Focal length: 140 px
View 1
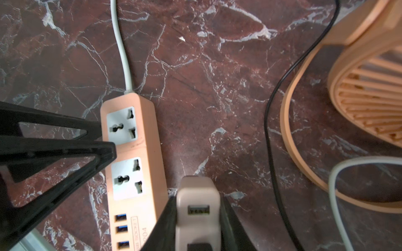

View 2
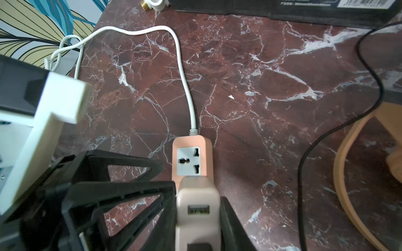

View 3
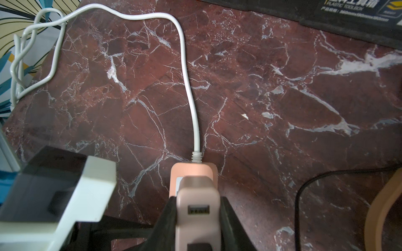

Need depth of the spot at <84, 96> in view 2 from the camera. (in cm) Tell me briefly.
I'd estimate 10.9 cm.
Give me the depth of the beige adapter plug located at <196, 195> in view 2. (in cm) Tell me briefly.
8.1 cm from the camera.
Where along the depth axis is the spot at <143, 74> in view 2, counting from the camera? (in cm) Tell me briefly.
29.8 cm from the camera.
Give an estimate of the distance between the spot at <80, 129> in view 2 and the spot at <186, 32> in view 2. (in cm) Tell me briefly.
About 31.7 cm, straight-line.
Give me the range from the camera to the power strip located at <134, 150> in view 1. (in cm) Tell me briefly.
I'd estimate 14.1 cm.
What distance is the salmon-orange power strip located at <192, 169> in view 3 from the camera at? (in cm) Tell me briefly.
Around 15.2 cm.
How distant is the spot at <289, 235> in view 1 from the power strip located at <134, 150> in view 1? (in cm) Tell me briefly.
Somewhere around 16.5 cm.
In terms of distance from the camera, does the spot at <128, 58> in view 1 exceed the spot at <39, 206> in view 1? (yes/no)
Yes.
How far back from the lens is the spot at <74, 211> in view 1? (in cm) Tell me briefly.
Close to 18.0 cm.
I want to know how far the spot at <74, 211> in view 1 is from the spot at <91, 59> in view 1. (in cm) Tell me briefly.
I'd say 19.6 cm.
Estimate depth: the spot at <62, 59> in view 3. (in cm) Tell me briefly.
About 32.2 cm from the camera.
